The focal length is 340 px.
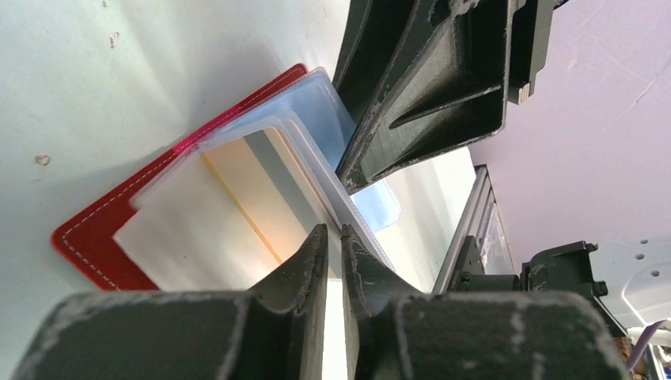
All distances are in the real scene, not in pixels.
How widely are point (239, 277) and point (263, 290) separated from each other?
92 mm

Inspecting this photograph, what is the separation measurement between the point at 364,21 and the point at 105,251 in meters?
0.139

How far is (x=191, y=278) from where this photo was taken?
0.144m

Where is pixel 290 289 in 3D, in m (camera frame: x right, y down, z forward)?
(-0.011, 0.023, 0.080)

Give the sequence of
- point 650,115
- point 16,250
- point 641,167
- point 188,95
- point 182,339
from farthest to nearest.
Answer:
point 641,167, point 650,115, point 188,95, point 16,250, point 182,339

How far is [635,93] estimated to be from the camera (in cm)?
48.7

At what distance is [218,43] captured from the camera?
0.602ft

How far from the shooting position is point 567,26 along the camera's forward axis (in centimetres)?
48.6

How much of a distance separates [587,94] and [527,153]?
0.407 ft

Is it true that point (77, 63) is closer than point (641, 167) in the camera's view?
Yes

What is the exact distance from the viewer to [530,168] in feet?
1.985

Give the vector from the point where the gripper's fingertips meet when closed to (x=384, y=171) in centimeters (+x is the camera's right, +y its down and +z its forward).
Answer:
(2.3, -2.7, 0.6)

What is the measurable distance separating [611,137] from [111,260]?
65.9 cm

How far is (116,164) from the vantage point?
134 millimetres

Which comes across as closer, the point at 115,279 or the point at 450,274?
the point at 115,279

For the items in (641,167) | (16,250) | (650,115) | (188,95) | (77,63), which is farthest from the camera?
(641,167)

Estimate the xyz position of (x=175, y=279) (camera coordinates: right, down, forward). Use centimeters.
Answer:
(-6.7, 3.6, 13.9)

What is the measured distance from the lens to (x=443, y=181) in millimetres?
440

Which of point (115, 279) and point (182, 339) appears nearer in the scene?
point (182, 339)

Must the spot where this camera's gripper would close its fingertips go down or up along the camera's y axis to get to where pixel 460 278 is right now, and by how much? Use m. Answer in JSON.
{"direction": "down", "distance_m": 0.086}

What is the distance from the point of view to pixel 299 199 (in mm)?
146

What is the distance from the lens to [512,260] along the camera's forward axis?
2.299ft

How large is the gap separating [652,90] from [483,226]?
297 millimetres

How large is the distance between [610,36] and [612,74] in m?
0.052

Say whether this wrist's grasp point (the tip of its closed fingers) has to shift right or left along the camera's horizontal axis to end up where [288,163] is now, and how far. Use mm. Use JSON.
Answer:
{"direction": "left", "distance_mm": 18}

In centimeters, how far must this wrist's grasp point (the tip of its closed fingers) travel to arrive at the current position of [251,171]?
4.6

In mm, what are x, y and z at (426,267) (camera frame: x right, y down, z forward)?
(93, 80, 357)
